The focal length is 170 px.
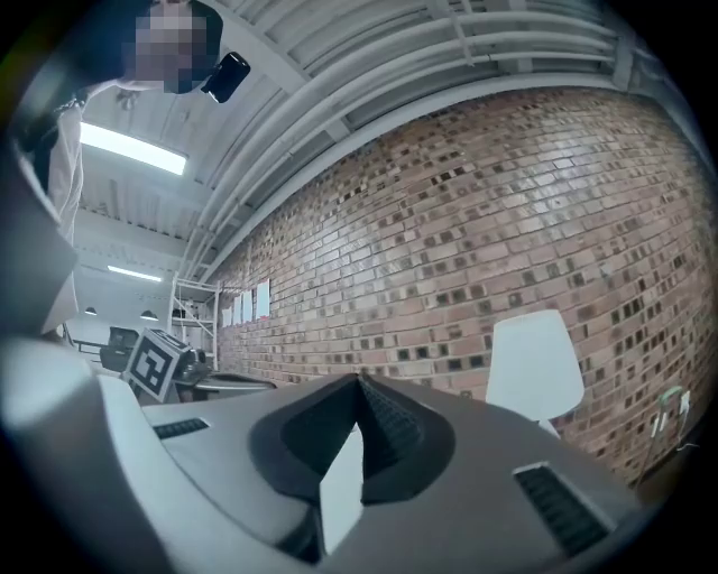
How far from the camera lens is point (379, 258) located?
29.48 inches

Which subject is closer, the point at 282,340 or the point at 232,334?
the point at 282,340

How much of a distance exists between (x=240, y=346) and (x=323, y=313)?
110.0 cm

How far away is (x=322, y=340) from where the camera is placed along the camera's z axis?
0.83m

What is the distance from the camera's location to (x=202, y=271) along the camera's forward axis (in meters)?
2.90

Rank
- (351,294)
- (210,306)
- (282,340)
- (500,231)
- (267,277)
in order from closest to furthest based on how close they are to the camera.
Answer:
1. (500,231)
2. (351,294)
3. (282,340)
4. (267,277)
5. (210,306)

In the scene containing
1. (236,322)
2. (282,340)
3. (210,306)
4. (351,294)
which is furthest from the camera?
(210,306)

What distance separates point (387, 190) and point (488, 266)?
1.957 ft

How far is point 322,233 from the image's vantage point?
0.98 meters

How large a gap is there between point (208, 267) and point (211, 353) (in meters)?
1.90

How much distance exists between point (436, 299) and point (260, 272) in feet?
4.40

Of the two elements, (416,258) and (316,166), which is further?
(316,166)

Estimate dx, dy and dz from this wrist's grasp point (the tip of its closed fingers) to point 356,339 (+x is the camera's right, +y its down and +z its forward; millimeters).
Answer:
(-2, 188, 628)

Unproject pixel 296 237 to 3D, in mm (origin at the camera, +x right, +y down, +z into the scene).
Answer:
(-431, -338, 1124)

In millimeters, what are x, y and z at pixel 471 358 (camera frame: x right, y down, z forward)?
(386, 249, 486)

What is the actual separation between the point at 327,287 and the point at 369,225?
15.17 inches

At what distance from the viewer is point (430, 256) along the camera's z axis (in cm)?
63.1

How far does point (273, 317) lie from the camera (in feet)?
3.60

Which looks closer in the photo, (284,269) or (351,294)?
(351,294)

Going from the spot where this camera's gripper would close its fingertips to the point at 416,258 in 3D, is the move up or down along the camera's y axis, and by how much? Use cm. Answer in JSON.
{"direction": "up", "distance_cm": 16.1}

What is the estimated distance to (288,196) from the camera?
1.33 metres

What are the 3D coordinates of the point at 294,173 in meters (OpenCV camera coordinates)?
(-0.637, -1.123, 1.454)

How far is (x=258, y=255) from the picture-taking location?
1.41m

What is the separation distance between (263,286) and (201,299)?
1.99m

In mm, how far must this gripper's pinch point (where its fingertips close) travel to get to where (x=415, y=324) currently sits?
563

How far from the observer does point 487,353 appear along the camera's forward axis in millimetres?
461

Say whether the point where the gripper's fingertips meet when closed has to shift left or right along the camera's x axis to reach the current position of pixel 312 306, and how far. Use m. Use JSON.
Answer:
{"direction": "left", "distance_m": 0.247}
